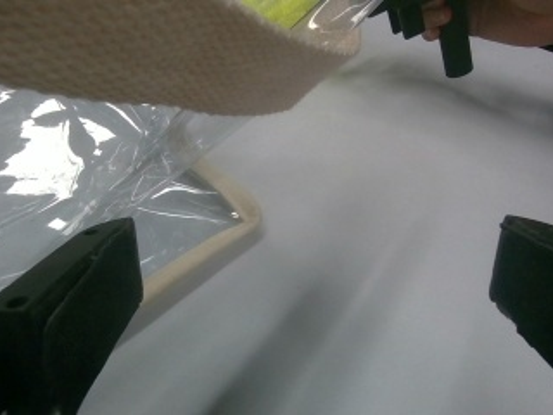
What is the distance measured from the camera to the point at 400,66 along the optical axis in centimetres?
36.7

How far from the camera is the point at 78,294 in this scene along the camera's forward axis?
65mm

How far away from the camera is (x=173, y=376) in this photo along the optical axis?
5.20 inches

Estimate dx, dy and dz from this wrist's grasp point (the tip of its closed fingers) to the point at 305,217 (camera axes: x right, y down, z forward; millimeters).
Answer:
(5, -2, 87)

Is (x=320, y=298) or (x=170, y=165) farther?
(x=170, y=165)

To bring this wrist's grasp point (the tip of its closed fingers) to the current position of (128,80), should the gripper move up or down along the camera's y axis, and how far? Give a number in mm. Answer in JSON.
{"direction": "up", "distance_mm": 28}

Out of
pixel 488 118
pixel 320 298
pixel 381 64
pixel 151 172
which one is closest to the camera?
pixel 320 298

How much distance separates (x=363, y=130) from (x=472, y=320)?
0.494 feet

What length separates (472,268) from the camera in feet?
0.64

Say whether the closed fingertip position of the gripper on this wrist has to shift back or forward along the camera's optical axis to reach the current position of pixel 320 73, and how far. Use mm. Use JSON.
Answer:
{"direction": "back", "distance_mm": 19}

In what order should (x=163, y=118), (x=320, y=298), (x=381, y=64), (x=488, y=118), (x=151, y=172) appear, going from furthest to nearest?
(x=381, y=64) > (x=488, y=118) > (x=163, y=118) > (x=151, y=172) > (x=320, y=298)

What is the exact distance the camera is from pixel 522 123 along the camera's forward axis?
1.074 ft

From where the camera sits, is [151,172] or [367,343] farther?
[151,172]

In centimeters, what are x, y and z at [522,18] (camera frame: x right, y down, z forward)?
(20.5, -15.7, 30.9)

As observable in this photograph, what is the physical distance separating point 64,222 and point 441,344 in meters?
0.17

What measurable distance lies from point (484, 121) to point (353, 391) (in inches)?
10.65

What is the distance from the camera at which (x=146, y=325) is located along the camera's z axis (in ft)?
0.47

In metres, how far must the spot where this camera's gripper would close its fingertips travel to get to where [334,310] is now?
0.06

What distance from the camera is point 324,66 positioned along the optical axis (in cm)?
9.1

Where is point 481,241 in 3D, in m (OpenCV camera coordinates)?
(0.115, 0.019, 0.210)

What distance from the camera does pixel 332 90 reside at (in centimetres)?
30.8

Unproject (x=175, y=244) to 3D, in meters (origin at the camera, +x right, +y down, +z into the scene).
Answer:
(-0.045, 0.017, 0.169)

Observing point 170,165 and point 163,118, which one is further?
point 163,118

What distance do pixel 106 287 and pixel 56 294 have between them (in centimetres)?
1.4

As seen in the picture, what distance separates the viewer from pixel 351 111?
11.40 inches

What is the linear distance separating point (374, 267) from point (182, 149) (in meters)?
0.12

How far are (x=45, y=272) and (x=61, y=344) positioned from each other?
13mm
